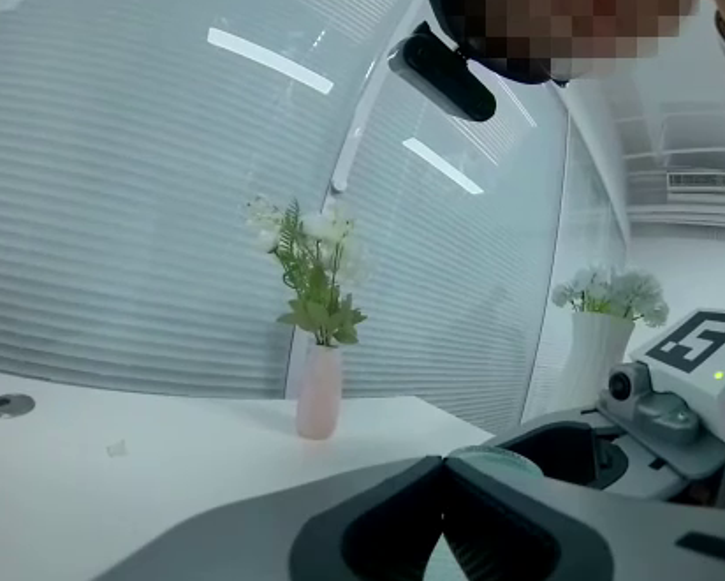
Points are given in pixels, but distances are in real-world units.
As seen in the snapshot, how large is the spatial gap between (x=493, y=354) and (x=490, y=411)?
0.25 meters

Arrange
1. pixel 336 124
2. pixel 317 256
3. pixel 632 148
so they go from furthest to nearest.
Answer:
1. pixel 632 148
2. pixel 336 124
3. pixel 317 256

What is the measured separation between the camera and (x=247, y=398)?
52.1 cm

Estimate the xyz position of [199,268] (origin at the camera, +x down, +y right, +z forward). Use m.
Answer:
(-0.046, -0.299, 0.486)

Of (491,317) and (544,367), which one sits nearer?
(491,317)

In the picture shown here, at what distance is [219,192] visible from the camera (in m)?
0.49

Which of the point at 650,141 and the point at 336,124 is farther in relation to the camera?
the point at 650,141

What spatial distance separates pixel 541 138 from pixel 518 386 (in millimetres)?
1211

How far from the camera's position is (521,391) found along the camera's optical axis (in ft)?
3.33

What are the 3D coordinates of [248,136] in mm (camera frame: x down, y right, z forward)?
(-301, -232, 510)

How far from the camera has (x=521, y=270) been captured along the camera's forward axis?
0.96 metres

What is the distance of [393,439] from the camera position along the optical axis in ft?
1.19

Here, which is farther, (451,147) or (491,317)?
(491,317)

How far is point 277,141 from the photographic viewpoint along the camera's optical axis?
0.54 meters

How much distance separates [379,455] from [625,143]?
3.69 meters

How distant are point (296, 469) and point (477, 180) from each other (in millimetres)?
916

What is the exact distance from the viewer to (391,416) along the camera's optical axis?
18.14 inches

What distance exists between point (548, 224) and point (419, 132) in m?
0.81

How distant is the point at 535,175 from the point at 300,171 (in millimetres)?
1021

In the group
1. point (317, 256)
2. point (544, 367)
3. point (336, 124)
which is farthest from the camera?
point (544, 367)

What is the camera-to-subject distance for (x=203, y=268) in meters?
0.49

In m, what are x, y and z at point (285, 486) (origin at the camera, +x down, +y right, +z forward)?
(0.188, -0.087, 0.227)

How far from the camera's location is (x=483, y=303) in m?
0.85
